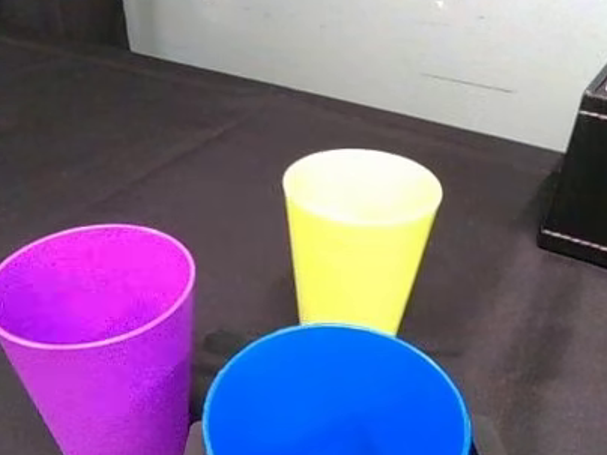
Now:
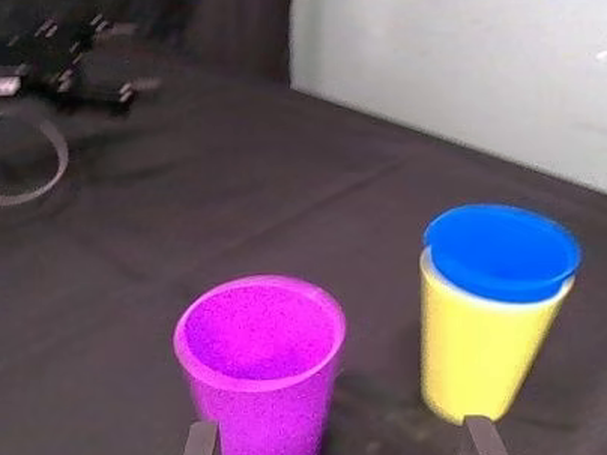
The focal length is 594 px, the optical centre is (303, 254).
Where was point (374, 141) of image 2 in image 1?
[223, 98]
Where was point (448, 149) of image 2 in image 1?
[301, 99]
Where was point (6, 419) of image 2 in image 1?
out of view
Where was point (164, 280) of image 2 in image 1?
out of view
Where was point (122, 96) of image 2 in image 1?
out of view
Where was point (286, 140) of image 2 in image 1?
[125, 103]
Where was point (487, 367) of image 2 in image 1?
[367, 296]
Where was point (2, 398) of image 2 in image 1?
out of view
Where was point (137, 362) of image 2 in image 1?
out of view
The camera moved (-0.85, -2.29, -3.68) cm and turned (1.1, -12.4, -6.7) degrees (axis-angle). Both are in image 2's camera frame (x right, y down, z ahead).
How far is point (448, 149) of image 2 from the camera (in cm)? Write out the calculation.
Match in image 1: (301, 99)
Lens distortion: small
Corrected for the turn = (301, 99) rotated by (-1.1, 12.4, 6.7) degrees = (449, 116)
Disparity in y = 116 - 149 = -33 px
Pixels from centre = 116 - 254 = -138 px
Depth = (focal length × move down - pixels from centre × move ahead) / disparity = (594 × (-2.29) - (-138) × (-3.68)) / (-33) = (-1360.26 - 507.84) / (-33) = -1868.1 / (-33) = 56.6 cm
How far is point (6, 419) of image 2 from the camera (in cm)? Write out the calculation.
Match in image 1: out of view, so can't triangulate
Depth by eye ≈ 29.4 cm
